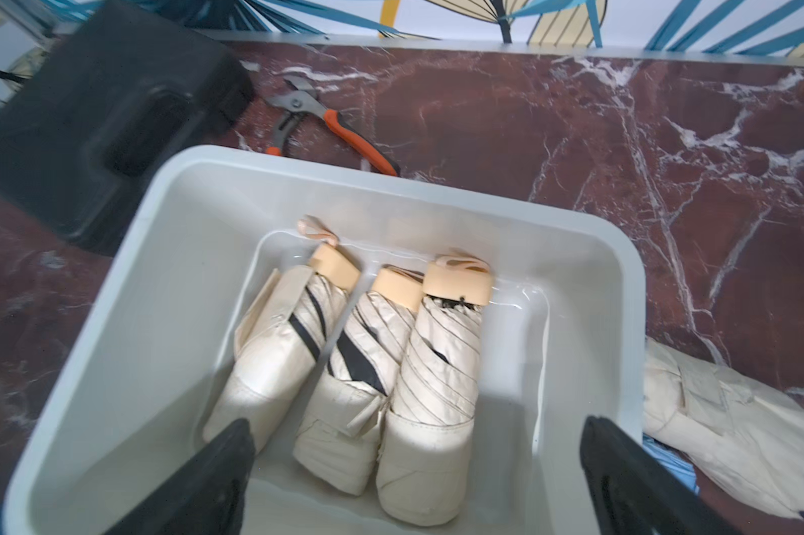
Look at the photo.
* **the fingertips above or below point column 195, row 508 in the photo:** Above.
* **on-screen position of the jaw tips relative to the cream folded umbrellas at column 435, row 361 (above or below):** Below.
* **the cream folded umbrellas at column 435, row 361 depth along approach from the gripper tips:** 0.123 m.
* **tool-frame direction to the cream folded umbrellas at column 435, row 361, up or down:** Down.
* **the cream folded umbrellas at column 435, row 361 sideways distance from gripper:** Right by 0.010 m.
